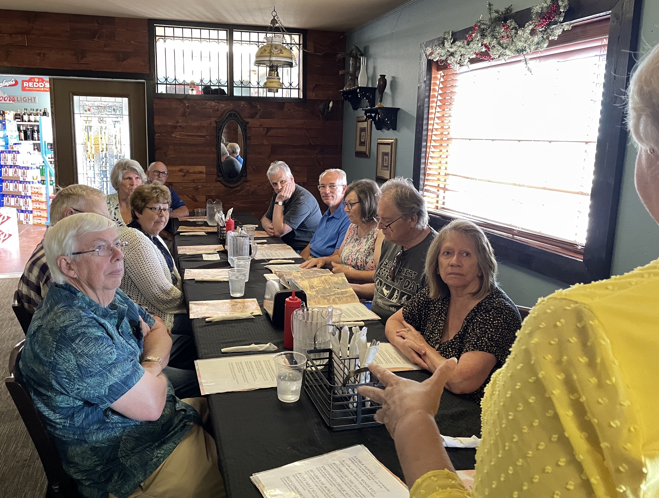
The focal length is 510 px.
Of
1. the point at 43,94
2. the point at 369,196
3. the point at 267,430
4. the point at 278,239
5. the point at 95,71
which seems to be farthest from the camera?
the point at 43,94

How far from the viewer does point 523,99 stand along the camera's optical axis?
3012 mm

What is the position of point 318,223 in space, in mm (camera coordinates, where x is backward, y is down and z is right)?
(-4391, -219, -94)

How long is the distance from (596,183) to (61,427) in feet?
7.75

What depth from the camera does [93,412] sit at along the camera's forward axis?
132 cm

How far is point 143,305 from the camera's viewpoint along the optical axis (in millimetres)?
2492

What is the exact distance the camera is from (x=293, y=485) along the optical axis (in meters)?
1.02

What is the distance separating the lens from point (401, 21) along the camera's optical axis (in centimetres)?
461

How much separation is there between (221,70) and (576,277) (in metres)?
4.59

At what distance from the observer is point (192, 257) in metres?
3.23

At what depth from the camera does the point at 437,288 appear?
71.6 inches

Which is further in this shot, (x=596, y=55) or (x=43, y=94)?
(x=43, y=94)

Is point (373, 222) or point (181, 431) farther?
point (373, 222)

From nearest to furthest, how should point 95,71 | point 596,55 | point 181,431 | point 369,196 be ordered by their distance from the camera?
point 181,431
point 596,55
point 369,196
point 95,71

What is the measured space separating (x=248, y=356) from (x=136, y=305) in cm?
59

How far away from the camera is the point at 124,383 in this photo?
1.32 meters

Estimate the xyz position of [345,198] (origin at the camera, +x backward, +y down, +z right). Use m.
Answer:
(-3.13, -0.31, 0.10)

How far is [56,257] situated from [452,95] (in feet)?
10.3

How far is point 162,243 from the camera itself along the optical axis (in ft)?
9.52

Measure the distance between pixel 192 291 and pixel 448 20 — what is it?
2.81 metres

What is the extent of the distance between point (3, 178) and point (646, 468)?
975cm

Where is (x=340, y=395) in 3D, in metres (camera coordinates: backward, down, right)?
(-1.22, 0.35, 0.03)

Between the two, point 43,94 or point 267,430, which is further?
point 43,94
